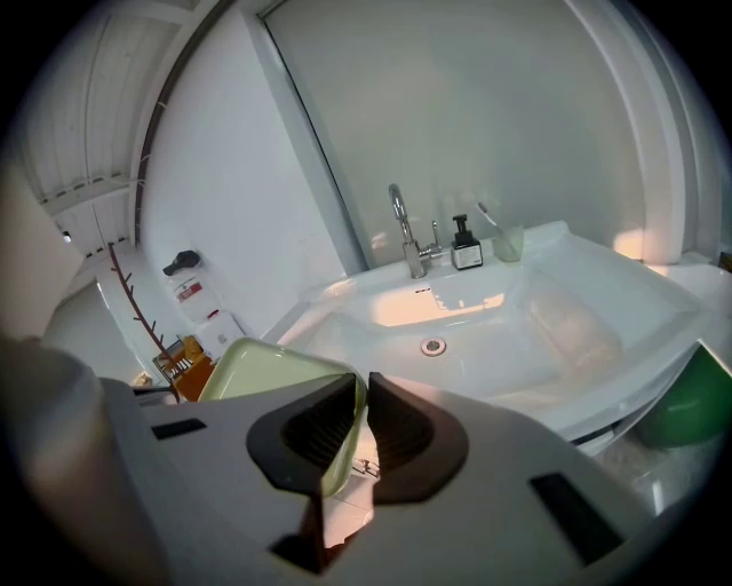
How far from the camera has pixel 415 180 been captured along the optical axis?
54.6 centimetres

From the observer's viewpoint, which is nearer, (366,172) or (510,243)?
(510,243)

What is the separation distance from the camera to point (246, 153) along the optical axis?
0.511 meters

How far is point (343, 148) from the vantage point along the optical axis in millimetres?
558

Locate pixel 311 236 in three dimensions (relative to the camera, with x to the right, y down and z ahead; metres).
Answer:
(-0.202, -0.194, 0.603)

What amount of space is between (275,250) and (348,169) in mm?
449

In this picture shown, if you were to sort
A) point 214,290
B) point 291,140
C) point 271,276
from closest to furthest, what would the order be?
1. point 291,140
2. point 271,276
3. point 214,290

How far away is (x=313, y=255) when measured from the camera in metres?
0.640

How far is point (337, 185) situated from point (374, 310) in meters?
0.519

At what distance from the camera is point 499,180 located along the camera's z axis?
1.484 feet

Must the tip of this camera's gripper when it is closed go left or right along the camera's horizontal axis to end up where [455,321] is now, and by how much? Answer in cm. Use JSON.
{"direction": "right", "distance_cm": 26.0}

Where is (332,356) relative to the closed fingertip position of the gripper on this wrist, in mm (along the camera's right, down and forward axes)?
(-87, 132, 343)

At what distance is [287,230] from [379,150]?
459mm

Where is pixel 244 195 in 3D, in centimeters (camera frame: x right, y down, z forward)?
(-53.3, -40.9, 60.4)

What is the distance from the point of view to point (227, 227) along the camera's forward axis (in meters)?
0.721

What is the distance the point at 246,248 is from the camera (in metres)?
0.741

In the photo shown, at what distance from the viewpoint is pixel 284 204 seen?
573 millimetres

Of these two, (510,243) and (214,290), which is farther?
(214,290)

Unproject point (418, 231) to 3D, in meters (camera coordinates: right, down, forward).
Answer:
(0.196, -0.219, 0.626)

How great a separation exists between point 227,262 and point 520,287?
1318 millimetres

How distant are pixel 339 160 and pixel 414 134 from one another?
301 mm

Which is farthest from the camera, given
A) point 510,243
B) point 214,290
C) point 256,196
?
point 214,290

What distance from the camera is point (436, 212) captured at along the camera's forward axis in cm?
57.5

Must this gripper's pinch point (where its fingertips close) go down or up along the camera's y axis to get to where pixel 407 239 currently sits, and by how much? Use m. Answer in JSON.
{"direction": "up", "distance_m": 0.190}

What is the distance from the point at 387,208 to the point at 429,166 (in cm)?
21.8

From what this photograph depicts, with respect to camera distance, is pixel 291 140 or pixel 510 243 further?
pixel 291 140

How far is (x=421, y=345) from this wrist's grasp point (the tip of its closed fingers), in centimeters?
39.0
